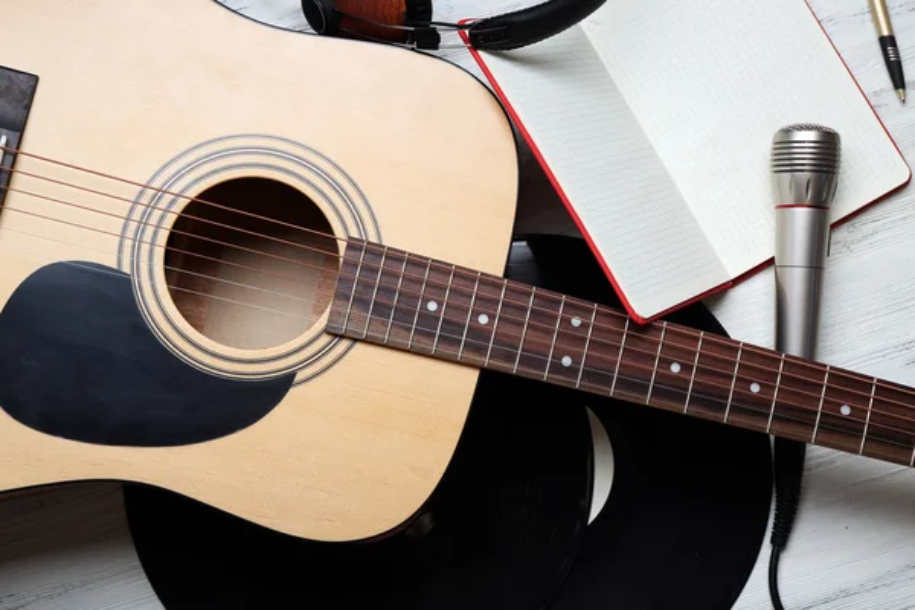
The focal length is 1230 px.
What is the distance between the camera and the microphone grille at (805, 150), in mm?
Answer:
767 millimeters
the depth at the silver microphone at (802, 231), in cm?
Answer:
77.7 centimeters
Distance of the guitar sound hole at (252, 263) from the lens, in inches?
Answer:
30.7 inches
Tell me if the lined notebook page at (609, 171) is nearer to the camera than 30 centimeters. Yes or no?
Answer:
no
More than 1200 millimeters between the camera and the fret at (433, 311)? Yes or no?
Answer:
no
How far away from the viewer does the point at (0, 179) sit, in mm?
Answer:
693 millimeters
